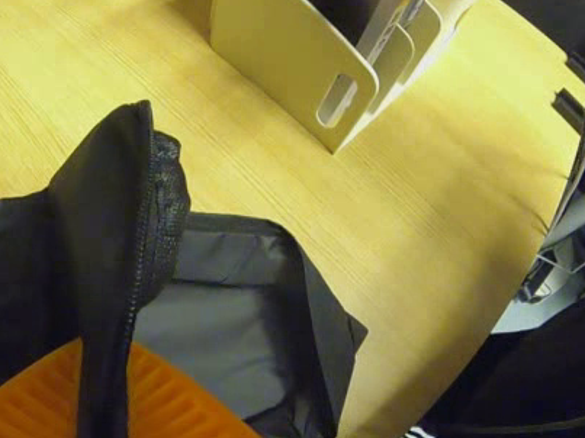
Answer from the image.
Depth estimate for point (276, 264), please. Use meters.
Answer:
0.421 m
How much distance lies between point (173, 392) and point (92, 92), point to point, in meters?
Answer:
0.476 m
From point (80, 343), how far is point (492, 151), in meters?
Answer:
0.674 m
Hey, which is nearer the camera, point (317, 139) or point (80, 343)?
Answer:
point (80, 343)
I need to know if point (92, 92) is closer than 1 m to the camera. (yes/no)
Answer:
yes
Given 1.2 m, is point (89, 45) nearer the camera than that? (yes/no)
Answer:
yes
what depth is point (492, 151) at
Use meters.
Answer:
0.662 m
